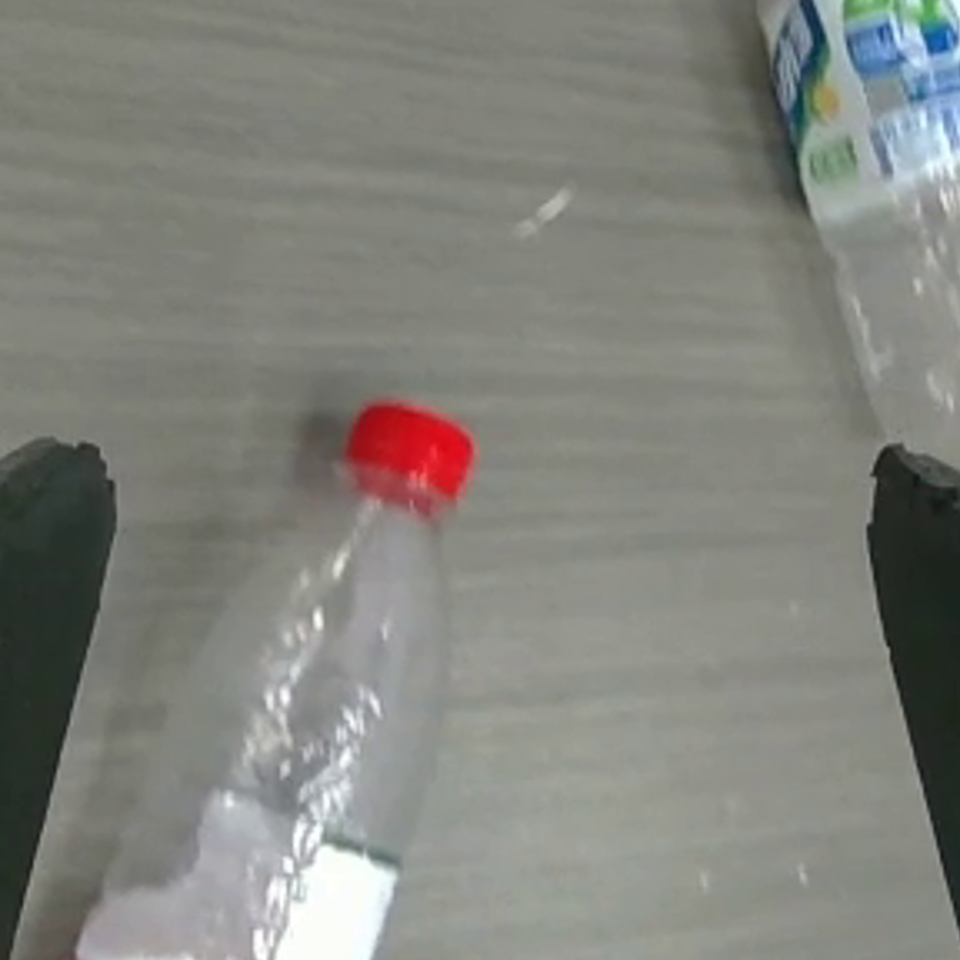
> Which has fewer pixel columns between it and the image's right edge: the red-label bottle at pixel <265, 838> or the red cap at pixel <411, 448>?
the red cap
> Which side of the red cap at pixel <411, 448>, left or right in the image, would need padding to protect it from a sideways knock against the red-label bottle at pixel <265, 838>?
left
